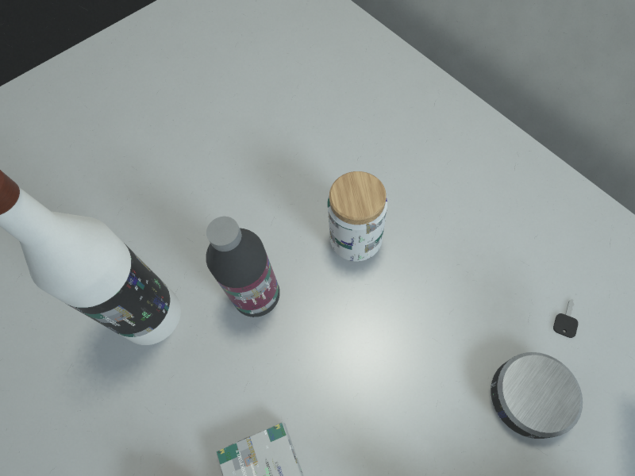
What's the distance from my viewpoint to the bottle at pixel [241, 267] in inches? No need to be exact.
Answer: 18
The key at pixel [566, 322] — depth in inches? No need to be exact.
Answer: 22
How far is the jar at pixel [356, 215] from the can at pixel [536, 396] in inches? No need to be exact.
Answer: 10
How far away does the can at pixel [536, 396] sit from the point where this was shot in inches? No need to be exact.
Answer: 19
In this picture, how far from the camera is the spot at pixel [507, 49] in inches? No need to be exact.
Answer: 27
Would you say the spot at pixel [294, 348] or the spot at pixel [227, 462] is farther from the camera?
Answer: spot at pixel [294, 348]
